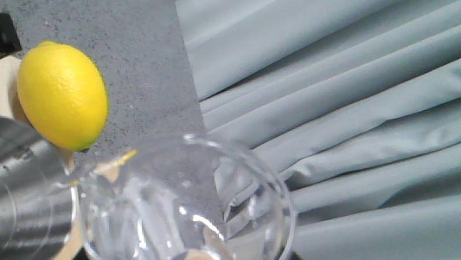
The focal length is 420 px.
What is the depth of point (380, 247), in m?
0.55
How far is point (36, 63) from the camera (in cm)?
30.9
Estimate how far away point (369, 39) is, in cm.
56.4
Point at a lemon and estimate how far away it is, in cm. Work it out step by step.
Location: (61, 93)
Edge pixels: (24, 55), (100, 131)
Apparent span = √((100 − 24)² + (131 − 55)²) = 107 px
Physical span ≈ 7.8 cm
Depth = focal length × physical span / apparent span = 420 × 7.8 / 107 = 30.6 cm
